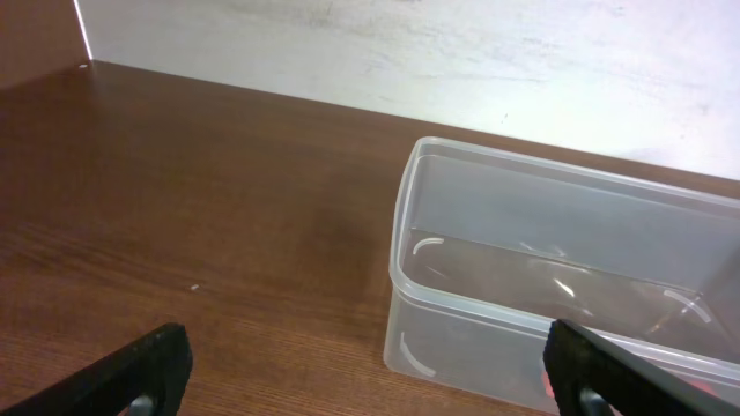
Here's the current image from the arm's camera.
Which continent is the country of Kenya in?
Kenya is in Africa.

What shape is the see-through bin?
Rectangular with rounded corners

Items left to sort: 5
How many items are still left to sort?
There are 5 items left to sort.

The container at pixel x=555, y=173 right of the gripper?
yes

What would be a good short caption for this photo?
Clear bin on a brown table

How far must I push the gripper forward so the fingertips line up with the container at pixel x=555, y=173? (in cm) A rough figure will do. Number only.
24

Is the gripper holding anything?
No, the gripper's jaws are apart with nothing held between them.

